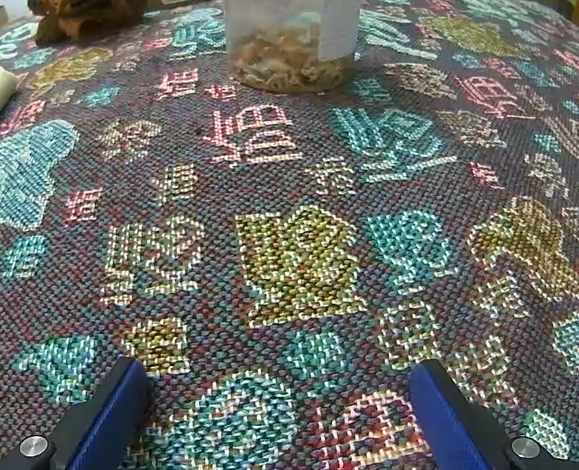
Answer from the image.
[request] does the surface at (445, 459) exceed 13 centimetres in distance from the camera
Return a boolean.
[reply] false
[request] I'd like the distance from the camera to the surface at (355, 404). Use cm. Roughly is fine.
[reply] The depth is 11 centimetres.
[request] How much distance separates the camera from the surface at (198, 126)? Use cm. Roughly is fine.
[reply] Roughly 20 centimetres.
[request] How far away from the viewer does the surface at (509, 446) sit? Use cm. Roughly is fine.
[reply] Roughly 7 centimetres.
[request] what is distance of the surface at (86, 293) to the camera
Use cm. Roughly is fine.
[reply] Depth: 13 centimetres.
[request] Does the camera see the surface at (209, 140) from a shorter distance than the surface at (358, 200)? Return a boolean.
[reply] false
